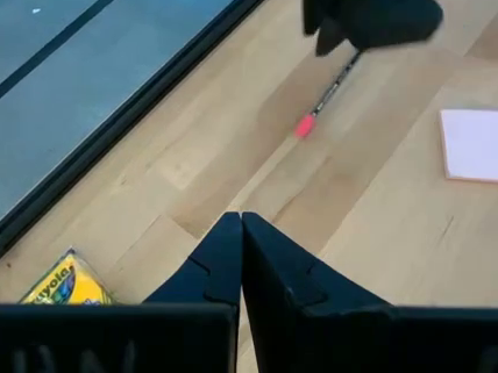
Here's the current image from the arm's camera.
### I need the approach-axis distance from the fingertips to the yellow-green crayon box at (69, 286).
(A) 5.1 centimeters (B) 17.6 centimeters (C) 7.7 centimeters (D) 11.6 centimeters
B

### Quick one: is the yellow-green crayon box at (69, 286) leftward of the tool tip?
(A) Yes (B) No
A

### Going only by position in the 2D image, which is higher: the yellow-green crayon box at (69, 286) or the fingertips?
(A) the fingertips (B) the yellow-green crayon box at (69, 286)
A

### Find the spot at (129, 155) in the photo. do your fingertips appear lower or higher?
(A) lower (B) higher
A

